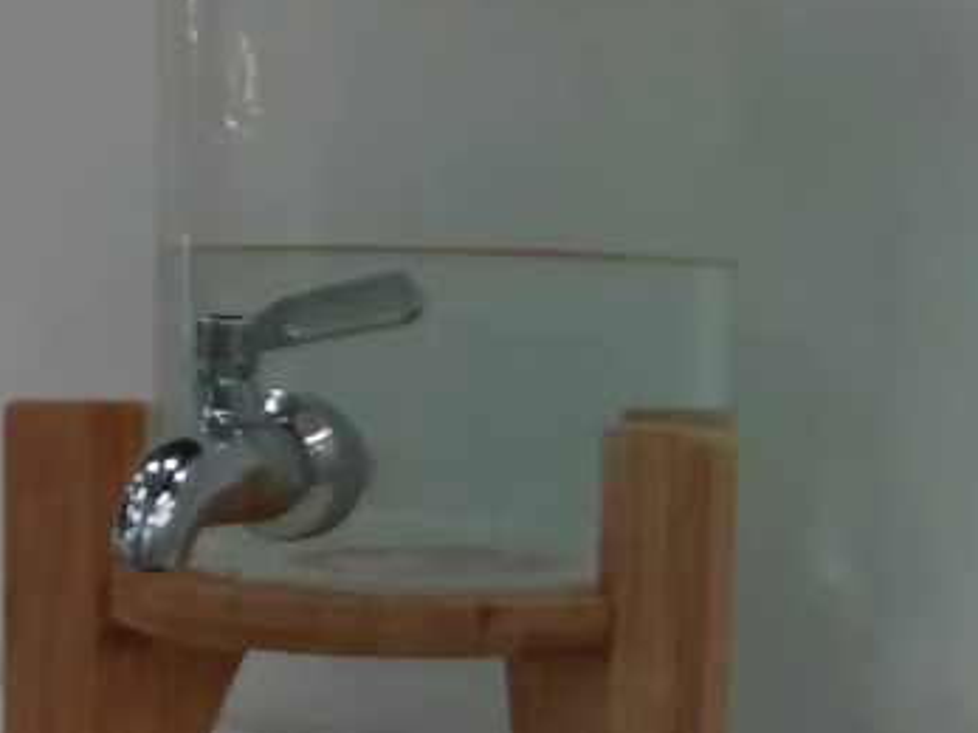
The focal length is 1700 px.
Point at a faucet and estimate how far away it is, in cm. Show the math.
Position in the image: (277, 458)
Endpoints: (199, 391), (370, 465)
Span in pixels = sqrt((370 - 199)^2 + (465 - 391)^2) = 186 px
True span: about 4.2 cm
Depth = focal length * true span / span in pixels = 1700 * 4.2 / 186 = 38.4 cm
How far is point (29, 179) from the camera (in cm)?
72.1
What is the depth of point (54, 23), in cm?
70.8
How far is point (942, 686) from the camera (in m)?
0.550
